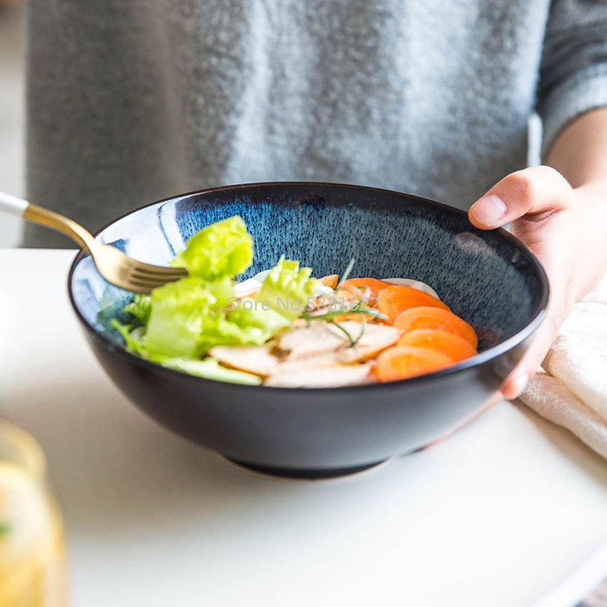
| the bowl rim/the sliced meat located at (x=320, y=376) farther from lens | The sliced meat. |
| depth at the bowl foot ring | 453 mm. |
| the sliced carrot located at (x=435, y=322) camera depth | 511 mm. |
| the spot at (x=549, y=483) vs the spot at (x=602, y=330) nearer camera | The spot at (x=549, y=483). |
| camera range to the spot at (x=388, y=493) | 459 mm. |
